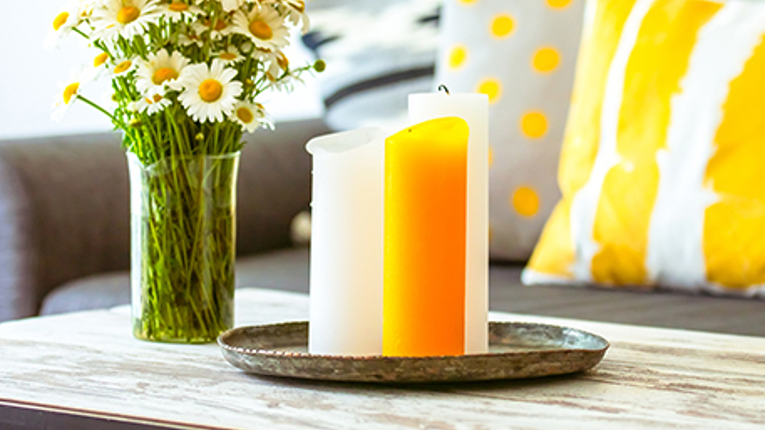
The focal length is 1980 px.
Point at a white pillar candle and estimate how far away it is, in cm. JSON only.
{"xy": [474, 199], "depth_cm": 163.7}
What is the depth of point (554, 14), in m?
2.667
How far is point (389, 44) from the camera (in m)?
2.942
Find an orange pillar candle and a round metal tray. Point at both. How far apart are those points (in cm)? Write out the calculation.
Orange pillar candle: at (426, 238), depth ~ 158.2 cm
Round metal tray: at (436, 368), depth ~ 153.6 cm
Difference in the image plane ~ 10.0 cm
Depth difference = 158.2 - 153.6 = 4.6 cm
Straight-line distance = sqrt(difference in the image plane**2 + depth difference**2) = sqrt(10.0**2 + 4.6**2) = 11.0 cm
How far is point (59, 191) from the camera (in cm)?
249.0
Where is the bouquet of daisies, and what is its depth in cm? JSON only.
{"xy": [186, 42], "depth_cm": 175.4}
